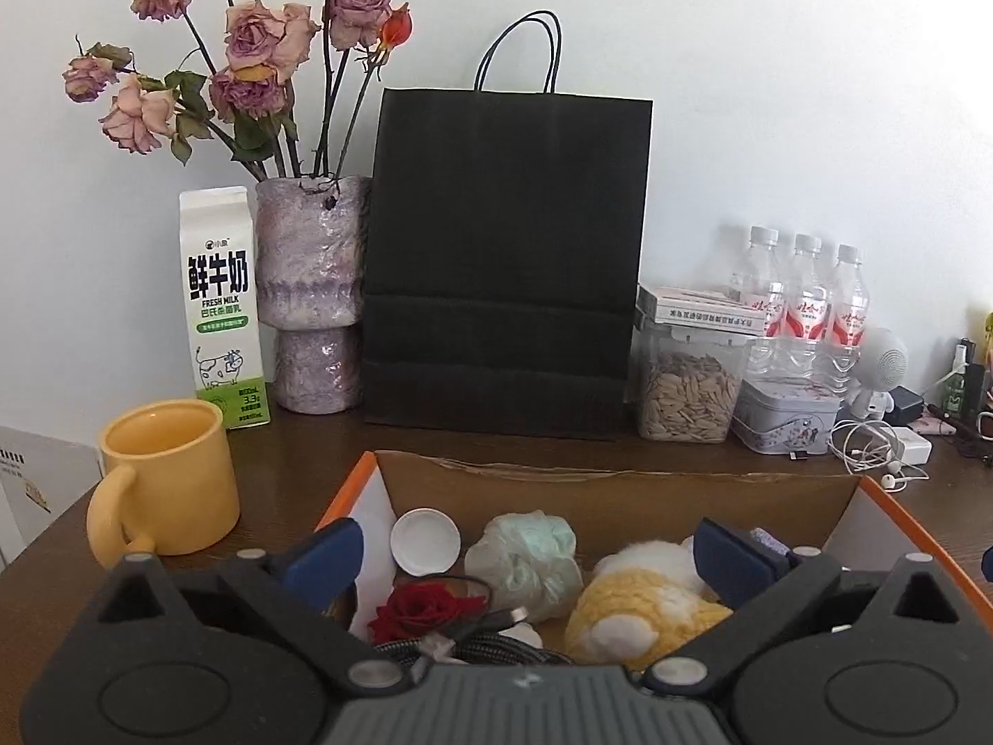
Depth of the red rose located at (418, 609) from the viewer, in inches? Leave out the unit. 9.0
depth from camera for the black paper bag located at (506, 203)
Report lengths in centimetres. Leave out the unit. 44.5
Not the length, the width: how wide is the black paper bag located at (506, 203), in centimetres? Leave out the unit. 24.9
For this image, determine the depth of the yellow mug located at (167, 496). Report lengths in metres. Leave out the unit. 0.260
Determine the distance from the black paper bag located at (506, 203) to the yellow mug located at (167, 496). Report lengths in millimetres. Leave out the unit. 361
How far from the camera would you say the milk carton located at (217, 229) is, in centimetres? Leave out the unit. 39.0
